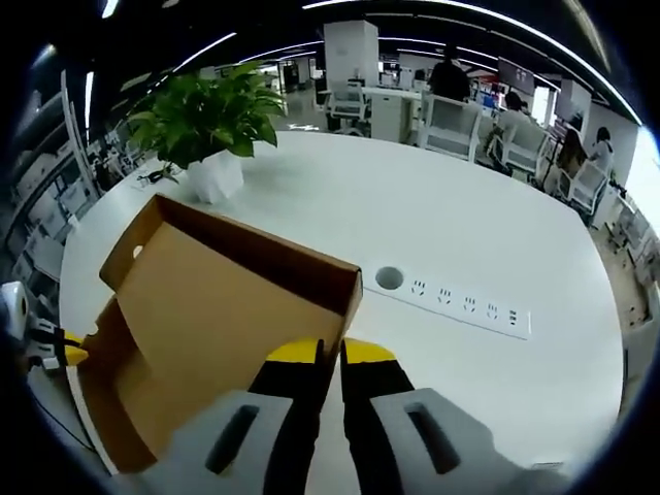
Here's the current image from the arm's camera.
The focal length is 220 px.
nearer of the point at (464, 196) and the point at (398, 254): The point at (398, 254).
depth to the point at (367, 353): 93 millimetres.
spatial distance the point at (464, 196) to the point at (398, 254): 280 millimetres.
